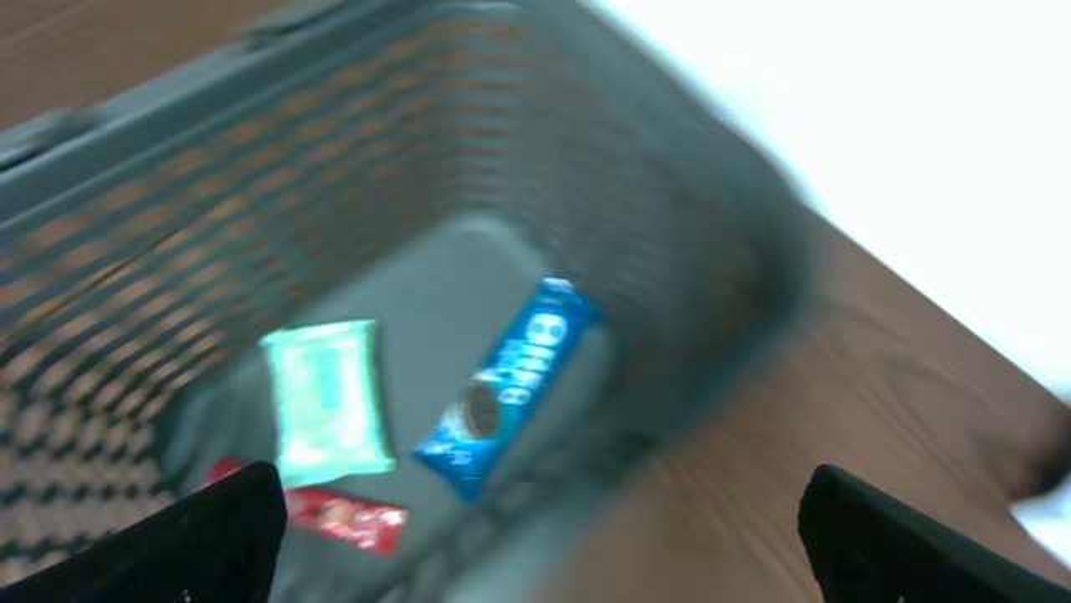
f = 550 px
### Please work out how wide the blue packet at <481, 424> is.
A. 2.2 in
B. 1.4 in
A

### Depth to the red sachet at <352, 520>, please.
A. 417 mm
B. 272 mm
A

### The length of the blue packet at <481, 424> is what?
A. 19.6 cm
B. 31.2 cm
A

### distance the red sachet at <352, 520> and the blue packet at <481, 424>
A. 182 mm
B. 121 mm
B

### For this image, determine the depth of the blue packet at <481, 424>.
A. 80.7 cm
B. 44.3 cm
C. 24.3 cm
B

